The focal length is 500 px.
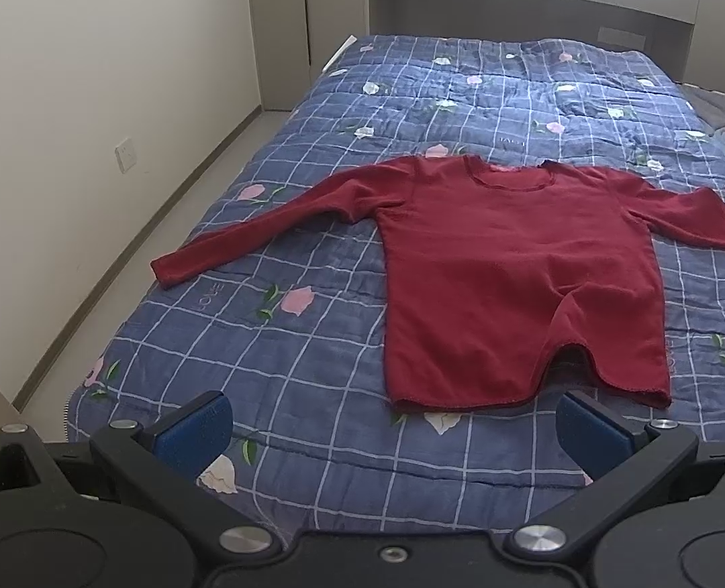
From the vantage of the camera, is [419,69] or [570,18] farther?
[570,18]

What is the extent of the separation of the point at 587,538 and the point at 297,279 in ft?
2.049

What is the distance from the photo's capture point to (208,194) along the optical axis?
1.836m

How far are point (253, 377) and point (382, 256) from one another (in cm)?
25.6

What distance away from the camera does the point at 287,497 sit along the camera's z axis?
45.5 centimetres

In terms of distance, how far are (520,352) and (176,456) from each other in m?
0.499

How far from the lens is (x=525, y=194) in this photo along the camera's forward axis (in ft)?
2.587

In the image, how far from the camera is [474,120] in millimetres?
1006

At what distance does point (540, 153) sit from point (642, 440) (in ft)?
2.965

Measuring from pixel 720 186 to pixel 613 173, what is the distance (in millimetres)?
252

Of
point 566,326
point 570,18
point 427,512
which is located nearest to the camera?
point 427,512

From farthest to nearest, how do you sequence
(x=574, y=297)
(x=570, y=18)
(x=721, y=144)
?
1. (x=570, y=18)
2. (x=721, y=144)
3. (x=574, y=297)

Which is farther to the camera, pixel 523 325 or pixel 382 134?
pixel 382 134

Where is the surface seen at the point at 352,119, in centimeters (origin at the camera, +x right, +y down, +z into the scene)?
(-2.5, -37.1, 102.2)

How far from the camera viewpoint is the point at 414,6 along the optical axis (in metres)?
2.099

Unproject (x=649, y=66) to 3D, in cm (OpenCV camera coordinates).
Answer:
(85.4, -68.3, 121.1)

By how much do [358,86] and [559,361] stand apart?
88.4 centimetres

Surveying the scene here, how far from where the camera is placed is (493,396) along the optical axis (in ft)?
1.689

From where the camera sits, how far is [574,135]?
0.944 meters

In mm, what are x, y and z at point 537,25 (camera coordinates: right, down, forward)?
(812, -1270, 2018)

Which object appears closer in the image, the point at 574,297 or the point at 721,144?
the point at 574,297

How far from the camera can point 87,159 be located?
1297mm

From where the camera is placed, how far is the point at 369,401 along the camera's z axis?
0.524 meters
